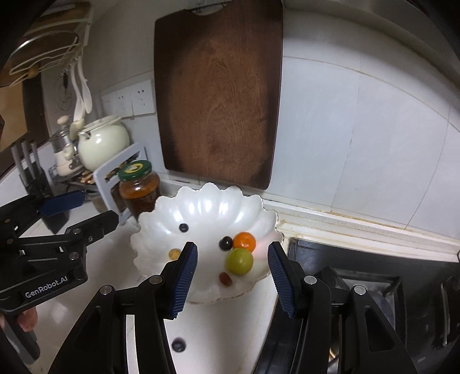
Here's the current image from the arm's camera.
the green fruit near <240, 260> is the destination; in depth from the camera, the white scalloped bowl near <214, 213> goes closer
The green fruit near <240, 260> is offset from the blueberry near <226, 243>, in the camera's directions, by 25mm right, 15mm down and 53mm back.
